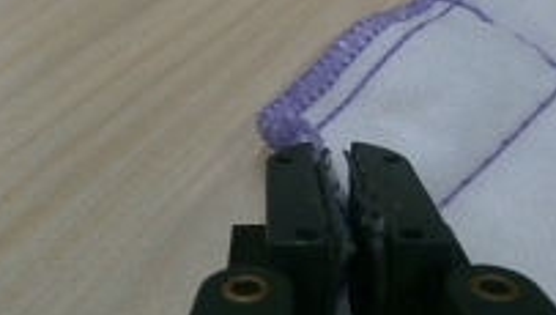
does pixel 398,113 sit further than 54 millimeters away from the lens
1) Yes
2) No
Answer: 1
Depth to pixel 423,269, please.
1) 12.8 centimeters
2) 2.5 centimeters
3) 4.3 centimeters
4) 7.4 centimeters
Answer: 4
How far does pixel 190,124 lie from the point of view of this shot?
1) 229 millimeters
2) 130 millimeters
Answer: 2
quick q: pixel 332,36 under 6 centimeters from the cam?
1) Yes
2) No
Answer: 2
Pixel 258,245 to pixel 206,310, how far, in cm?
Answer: 2.2 centimeters
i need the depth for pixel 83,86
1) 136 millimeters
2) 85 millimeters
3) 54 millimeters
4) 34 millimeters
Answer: 1
